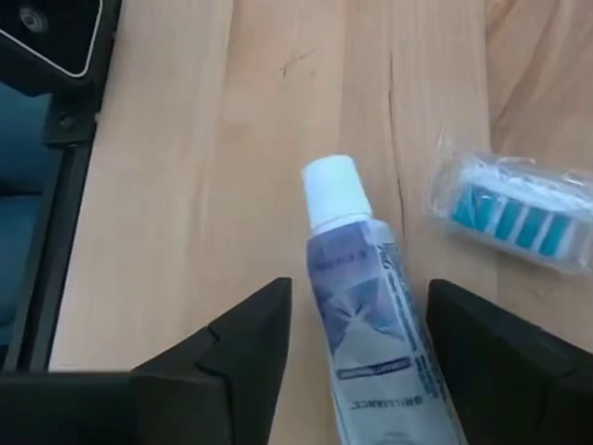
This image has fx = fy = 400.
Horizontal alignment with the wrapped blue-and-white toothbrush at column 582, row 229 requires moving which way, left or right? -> right
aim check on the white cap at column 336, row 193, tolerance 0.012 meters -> no
